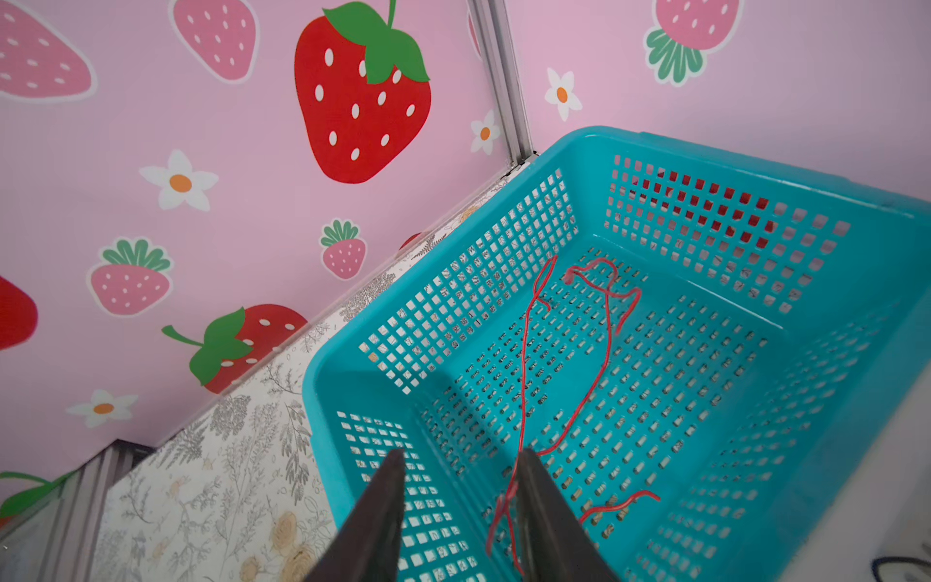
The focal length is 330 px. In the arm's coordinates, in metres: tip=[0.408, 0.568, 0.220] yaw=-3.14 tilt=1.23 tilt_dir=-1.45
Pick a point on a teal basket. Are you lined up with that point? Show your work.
Teal basket: pixel (771, 348)
Spot straight below the gripper: (541, 547)
Gap right in the image ~ 0.194 m
Gap up in the image ~ 0.106 m
Image right, in the arm's axes = (cos(yaw), sin(yaw)) = (cos(-3.14), sin(-3.14)) = (-1.000, -0.002)
Image up, in the arm's axes = (-sin(yaw), cos(yaw)) = (0.002, -1.000)
Move = gap right * image right + gap up * image up = 0.194 * (-1.000, -0.002) + 0.106 * (0.002, -1.000) = (-0.194, -0.106) m
Target = tip + move = (0.408, 0.568) + (-0.194, -0.106) = (0.214, 0.462) m
Length of the move = sqrt((-0.194)**2 + (-0.106)**2) = 0.221 m
Lined up (within 0.02 m)? 0.221 >= 0.02, so no
